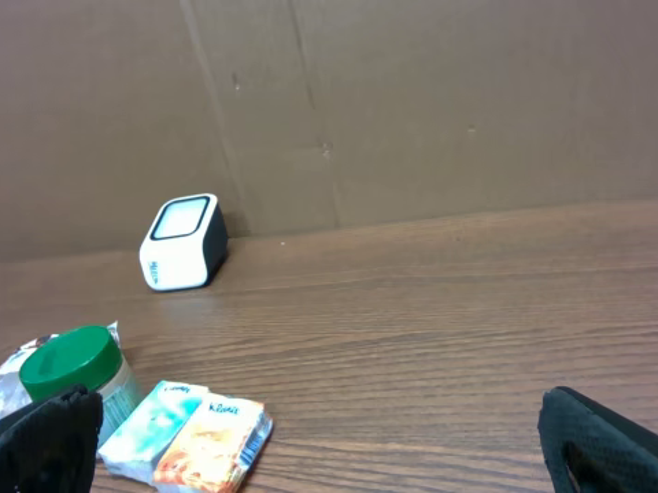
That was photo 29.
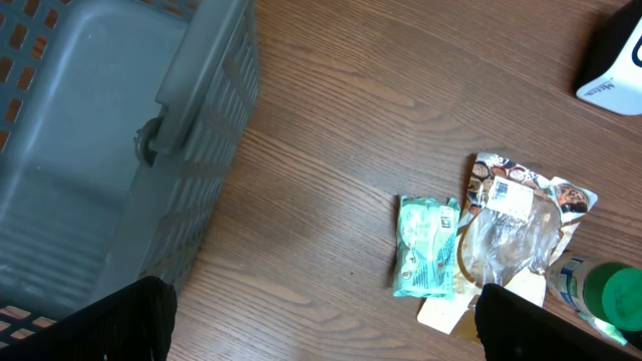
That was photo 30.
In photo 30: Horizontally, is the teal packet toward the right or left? Right.
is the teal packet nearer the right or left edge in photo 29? Left.
